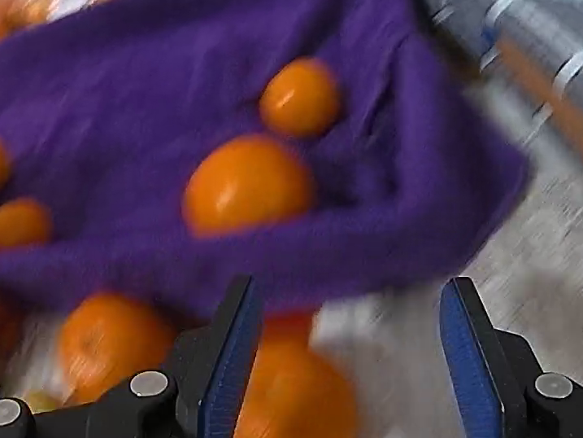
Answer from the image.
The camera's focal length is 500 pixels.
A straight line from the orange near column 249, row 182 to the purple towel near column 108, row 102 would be 16.3 centimetres long.
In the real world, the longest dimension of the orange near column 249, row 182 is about 4.4 centimetres.
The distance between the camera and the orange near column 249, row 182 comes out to 15.9 centimetres.
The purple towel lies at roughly 27.2 centimetres from the camera.
